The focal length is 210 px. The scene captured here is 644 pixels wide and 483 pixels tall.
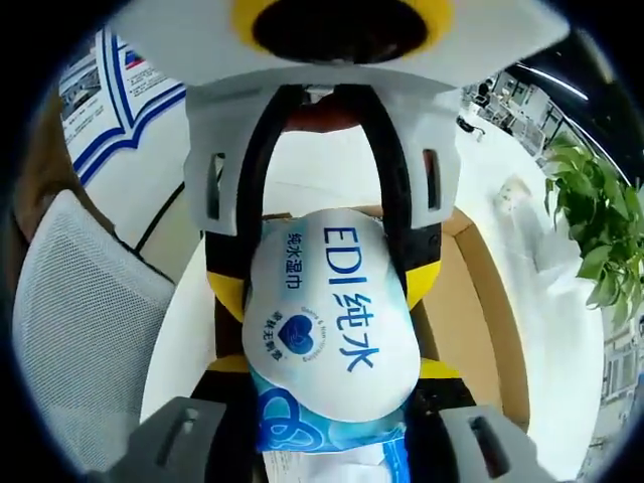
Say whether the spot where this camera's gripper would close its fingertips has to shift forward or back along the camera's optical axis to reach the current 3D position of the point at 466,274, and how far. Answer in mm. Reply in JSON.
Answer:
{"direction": "forward", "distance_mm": 110}

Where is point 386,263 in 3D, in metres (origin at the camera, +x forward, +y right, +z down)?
(0.102, 0.026, 0.002)

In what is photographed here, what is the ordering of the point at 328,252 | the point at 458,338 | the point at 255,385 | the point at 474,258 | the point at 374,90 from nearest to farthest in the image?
the point at 374,90 → the point at 255,385 → the point at 328,252 → the point at 458,338 → the point at 474,258

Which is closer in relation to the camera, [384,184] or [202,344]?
[384,184]

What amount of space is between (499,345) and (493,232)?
232 millimetres

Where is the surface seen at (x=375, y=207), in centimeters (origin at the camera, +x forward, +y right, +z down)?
(19.4, 4.0, -4.9)

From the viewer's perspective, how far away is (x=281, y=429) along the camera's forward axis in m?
0.062

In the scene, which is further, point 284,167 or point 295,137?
point 295,137

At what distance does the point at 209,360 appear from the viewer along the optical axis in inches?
7.35

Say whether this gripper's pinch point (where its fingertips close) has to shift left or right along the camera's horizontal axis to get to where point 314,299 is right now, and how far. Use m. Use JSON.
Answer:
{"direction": "left", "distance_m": 0.019}

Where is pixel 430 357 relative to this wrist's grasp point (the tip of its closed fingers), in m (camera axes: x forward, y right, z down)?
(0.011, 0.063, 0.020)

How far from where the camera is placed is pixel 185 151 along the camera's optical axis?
1263 mm

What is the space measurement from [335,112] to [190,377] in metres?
0.272

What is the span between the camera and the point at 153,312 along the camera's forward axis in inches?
7.88

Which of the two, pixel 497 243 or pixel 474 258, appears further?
pixel 497 243

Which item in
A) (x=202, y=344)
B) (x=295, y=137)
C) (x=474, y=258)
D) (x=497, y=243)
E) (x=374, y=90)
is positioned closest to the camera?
(x=374, y=90)

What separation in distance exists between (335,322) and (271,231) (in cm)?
5.5

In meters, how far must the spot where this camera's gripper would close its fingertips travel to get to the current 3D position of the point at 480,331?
0.176

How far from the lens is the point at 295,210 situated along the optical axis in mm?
299

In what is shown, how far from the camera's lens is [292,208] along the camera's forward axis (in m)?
0.301

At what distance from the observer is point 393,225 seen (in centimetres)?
8.9

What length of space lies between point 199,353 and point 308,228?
0.201 meters

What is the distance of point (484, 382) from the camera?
0.506ft

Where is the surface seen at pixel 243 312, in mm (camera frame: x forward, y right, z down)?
(107, -49, 29)

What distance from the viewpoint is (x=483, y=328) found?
0.202m

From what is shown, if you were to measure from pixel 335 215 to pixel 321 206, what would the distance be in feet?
0.674

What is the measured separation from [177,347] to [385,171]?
0.270 meters
